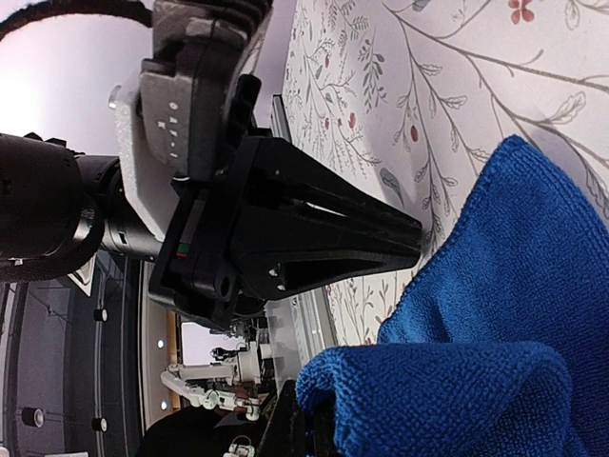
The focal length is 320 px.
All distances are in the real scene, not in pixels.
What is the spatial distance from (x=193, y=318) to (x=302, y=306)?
0.930ft

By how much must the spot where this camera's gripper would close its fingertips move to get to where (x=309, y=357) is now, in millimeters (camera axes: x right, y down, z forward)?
(3, 104, 274)

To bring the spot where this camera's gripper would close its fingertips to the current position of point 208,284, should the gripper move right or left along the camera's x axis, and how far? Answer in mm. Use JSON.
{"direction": "left", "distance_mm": 35}

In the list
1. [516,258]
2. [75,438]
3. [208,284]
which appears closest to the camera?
[516,258]

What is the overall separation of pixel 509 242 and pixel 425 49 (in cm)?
9.4

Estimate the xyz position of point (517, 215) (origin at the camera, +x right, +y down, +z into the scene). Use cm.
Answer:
(6.2, -0.3, 8.2)

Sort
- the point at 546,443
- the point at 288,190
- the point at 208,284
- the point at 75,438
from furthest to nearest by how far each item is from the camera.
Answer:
the point at 75,438 → the point at 288,190 → the point at 208,284 → the point at 546,443

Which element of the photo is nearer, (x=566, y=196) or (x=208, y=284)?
(x=566, y=196)

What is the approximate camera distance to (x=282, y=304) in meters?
0.558

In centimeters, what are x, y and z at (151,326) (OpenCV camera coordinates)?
(-220.9, 142.5, 414.3)

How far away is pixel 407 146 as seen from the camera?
152 millimetres

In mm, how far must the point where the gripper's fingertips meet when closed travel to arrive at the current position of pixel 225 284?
52

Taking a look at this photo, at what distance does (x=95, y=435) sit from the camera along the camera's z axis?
9.257 ft

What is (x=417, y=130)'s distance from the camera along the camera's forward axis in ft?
0.465

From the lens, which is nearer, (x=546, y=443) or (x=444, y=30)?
(x=546, y=443)

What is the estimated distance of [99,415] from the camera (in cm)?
302.0

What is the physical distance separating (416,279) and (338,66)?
0.588ft

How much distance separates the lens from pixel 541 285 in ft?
0.246

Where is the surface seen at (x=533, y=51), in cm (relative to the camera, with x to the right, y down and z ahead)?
(6.9, -5.3, 7.1)

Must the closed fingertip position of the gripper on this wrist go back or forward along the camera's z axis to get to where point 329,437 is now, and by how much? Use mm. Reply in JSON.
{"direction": "back", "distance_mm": 31}

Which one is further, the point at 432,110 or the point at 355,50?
the point at 355,50

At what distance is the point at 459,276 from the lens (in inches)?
4.40

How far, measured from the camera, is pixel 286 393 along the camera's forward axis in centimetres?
8.3

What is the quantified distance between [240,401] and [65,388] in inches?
138.57

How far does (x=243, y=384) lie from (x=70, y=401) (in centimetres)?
350.2

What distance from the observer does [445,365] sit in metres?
0.063
